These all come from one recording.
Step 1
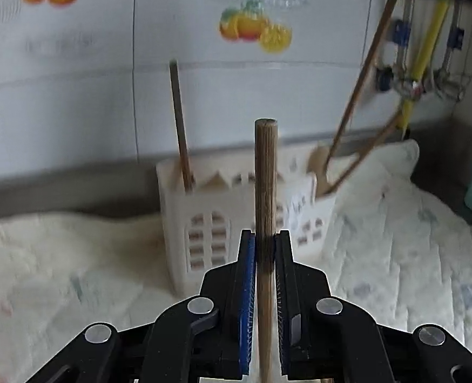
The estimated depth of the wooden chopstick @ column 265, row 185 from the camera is 4.5 in.
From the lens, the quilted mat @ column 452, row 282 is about 14.5 in away.
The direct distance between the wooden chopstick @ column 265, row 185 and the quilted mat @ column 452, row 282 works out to 15.6 in.
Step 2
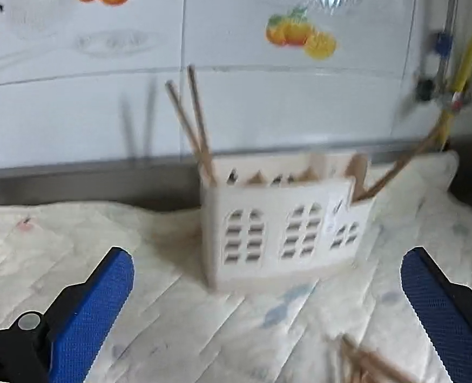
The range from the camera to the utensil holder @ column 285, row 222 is 13.0 in.
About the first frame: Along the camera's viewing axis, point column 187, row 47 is 13.7 in out.
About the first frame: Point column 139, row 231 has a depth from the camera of 15.3 in.
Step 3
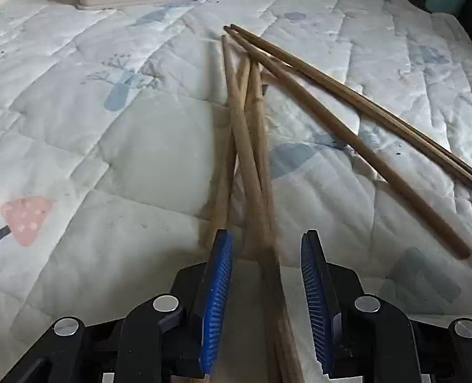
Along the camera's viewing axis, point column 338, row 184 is 6.7 in out.
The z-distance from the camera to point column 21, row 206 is 5.3 in.
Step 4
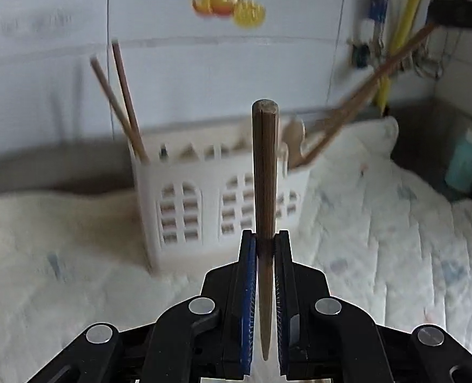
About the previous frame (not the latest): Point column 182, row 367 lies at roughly 2.7 in from the camera.
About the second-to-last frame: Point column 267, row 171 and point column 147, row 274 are 3.1 in apart.
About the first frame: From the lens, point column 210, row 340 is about 3.1 in away.
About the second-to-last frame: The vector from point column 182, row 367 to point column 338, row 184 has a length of 5.1 in.
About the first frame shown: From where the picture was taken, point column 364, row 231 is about 18.5 in away.
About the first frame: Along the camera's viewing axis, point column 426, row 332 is 2.6 in out.
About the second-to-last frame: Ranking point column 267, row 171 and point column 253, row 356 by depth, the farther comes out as point column 267, row 171.
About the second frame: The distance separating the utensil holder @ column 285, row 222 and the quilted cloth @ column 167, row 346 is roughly 6.9 in.
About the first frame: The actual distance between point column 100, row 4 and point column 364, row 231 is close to 18.0 in.
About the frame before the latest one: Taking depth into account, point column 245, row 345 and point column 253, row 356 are 0.2 in apart.
